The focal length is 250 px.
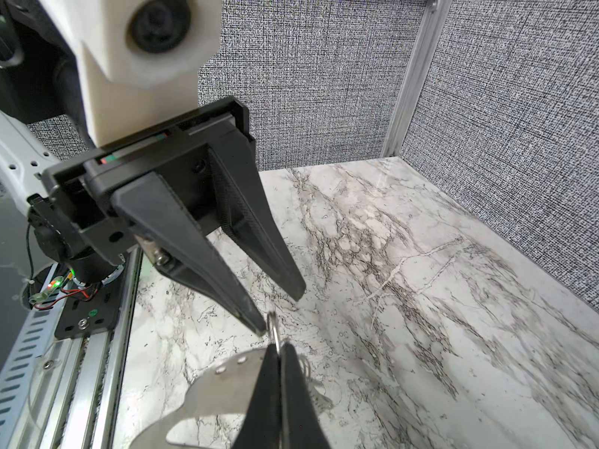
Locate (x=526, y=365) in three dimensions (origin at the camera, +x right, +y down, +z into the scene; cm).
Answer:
(30.3, 17.7, 36.8)

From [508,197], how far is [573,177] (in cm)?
10.6

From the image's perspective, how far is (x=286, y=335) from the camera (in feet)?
1.17

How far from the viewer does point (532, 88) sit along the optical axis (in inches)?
20.11

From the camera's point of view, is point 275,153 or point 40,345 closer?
point 40,345

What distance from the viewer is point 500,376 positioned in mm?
352

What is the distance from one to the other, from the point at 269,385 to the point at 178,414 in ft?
0.94

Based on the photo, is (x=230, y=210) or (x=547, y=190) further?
(x=547, y=190)

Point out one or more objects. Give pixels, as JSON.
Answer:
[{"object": "small wire ring", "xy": [272, 325]}]

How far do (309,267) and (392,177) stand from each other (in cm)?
39.6

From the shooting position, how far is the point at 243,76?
58.4cm

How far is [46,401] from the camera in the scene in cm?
26.9

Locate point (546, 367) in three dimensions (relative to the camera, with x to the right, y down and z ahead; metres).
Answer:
(0.329, 0.179, 0.369)

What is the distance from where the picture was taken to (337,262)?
0.46 meters

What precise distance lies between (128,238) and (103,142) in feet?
0.15

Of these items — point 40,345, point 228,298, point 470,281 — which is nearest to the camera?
point 228,298

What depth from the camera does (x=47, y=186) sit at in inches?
3.75

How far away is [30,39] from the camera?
137mm
